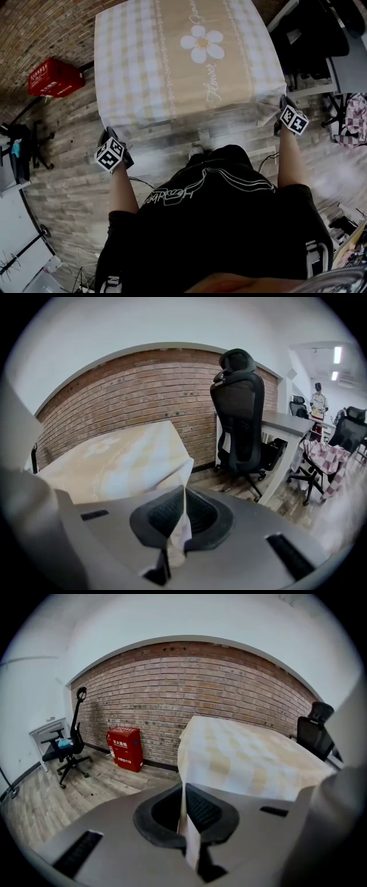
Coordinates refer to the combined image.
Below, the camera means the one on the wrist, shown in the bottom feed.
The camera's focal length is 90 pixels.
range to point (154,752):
42.9 inches
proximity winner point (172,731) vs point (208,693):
Point (208,693)
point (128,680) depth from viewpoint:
30.0 inches
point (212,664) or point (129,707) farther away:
Point (129,707)
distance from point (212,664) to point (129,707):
39.0 inches
